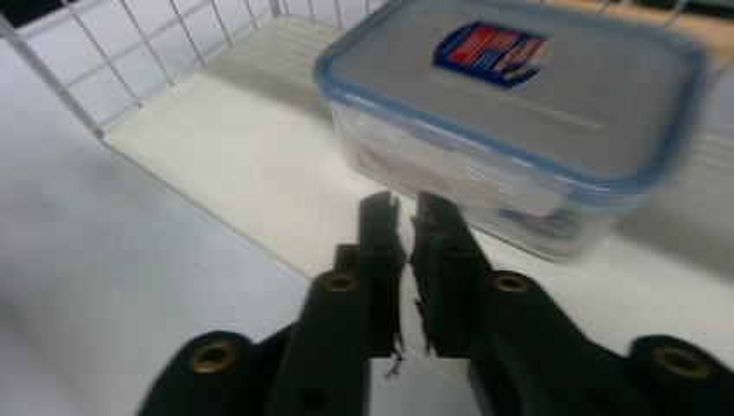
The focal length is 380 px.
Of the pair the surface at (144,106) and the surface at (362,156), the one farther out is the surface at (144,106).
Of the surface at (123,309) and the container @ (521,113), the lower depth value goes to the container @ (521,113).
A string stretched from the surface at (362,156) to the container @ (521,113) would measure 6.7 cm.
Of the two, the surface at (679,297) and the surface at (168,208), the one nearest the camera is the surface at (679,297).
